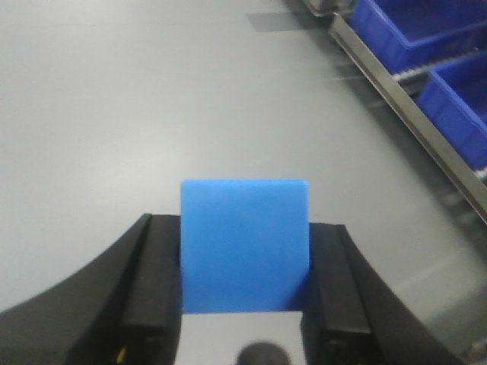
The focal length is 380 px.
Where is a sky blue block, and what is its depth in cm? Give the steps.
Location: (246, 227)
Opposite edges: (245, 179), (245, 311)
Apparent span = 311 - 179 = 132 px
Physical span ≈ 3.9 cm
Distance from the camera = focal length * physical span / apparent span = 380 * 3.9 / 132 = 11.2 cm
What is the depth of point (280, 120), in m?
1.372
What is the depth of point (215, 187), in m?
0.104
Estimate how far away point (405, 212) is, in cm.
139.1
